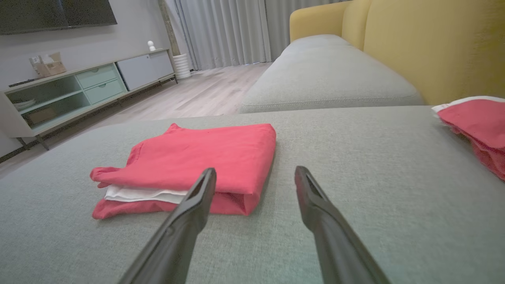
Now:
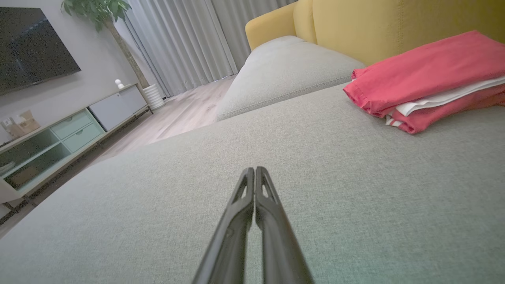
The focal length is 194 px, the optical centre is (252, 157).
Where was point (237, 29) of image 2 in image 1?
[281, 15]
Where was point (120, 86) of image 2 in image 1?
[152, 48]
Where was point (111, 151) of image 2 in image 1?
[129, 111]
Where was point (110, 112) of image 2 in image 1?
[136, 72]
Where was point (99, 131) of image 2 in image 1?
[122, 89]
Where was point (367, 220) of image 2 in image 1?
out of view
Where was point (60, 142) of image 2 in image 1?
[81, 91]
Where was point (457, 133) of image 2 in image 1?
out of view
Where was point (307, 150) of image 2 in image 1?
[345, 187]
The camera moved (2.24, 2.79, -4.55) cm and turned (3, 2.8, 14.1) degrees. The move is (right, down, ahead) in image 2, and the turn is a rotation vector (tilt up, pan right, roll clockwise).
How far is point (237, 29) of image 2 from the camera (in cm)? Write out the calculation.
In image 1: (281, 15)
Lens distortion: small
With the camera's turn undone = (281, 15) rotated by (-3, -2.8, -14.1) degrees = (238, 29)
Disparity in x = 238 - 237 = 1 px, too small to triangulate
Estimated depth: about 325.7 cm
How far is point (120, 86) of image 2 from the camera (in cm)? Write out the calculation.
In image 1: (152, 48)
Lens distortion: small
With the camera's turn undone = (152, 48) rotated by (-3, -2.8, -14.1) degrees = (120, 86)
Disparity in x = 120 - 120 = 0 px, too small to triangulate
Estimated depth: about 278.9 cm
